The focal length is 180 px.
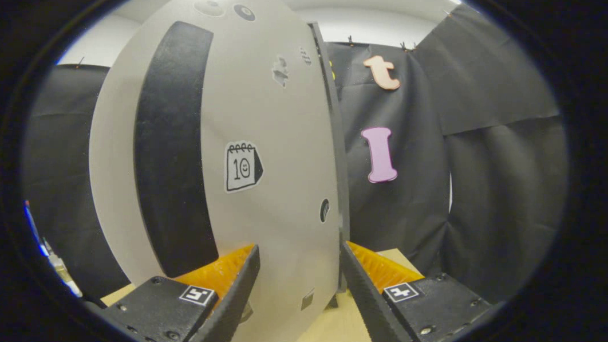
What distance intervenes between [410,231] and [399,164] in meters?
0.407

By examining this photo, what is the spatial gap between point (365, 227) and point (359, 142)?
473mm

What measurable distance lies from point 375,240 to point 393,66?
3.495 ft

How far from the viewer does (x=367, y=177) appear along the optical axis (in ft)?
2.713

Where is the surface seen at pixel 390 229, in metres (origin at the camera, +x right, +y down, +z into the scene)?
(0.439, 0.333, 0.813)

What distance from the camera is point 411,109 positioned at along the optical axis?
76.0 centimetres

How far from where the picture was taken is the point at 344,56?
0.817 meters

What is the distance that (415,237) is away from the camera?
0.779 m

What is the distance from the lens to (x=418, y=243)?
0.775m

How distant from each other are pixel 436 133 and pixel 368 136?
1.241 feet

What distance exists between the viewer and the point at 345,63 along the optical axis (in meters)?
0.820

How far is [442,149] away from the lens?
728 millimetres

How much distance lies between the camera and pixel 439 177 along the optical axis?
74.0 cm

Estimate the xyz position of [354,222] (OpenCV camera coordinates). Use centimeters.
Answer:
(24.9, 28.5, 84.3)
